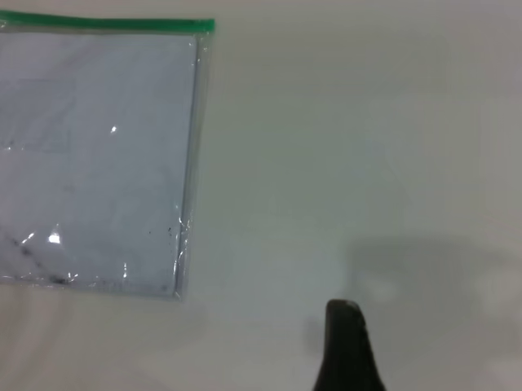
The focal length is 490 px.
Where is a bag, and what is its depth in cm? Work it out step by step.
Location: (99, 155)
Edge pixels: (95, 289), (107, 20)
Size in pixels = sqrt((107 - 95)**2 + (289 - 20)**2) = 269 px
True size ~ 23.7 cm
Distance = focal length * true size / size in pixels = 490 * 23.7 / 269 = 43.2 cm
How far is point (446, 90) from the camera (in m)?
0.407
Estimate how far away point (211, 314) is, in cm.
40.1
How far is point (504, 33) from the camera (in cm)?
40.8
